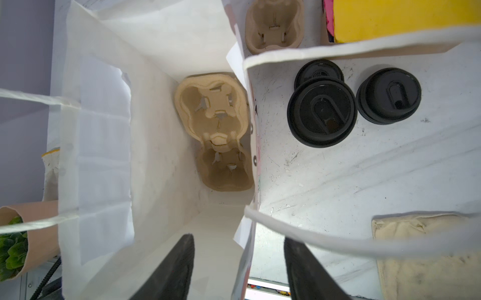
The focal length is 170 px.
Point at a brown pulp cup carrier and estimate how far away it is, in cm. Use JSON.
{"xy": [274, 18], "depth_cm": 33.2}
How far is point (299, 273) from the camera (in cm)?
7.3
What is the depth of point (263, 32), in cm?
34.8
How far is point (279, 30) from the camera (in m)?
0.34
